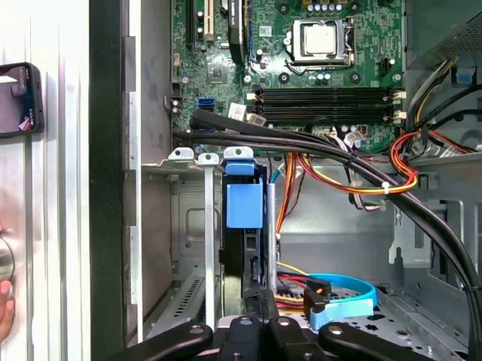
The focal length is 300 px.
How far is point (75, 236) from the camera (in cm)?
34.0
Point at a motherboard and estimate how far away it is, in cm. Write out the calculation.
Position in the image: (315, 65)
Endpoints: (172, 76), (402, 76)
Size in pixels = 402 − 172 = 230 px
Physical size ≈ 24.4 cm
Distance = focal length × physical size ÷ size in pixels = 300 × 24.4 ÷ 230 = 31.8 cm
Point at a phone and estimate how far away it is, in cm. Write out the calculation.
Position in the image: (20, 89)
Endpoints: (16, 63), (22, 135)
Size in pixels = √((22 − 16)² + (135 − 63)²) = 72 px
Physical size ≈ 8.0 cm
Distance = focal length × physical size ÷ size in pixels = 300 × 8.0 ÷ 72 = 33.3 cm
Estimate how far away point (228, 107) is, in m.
0.318
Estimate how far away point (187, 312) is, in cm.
23.0
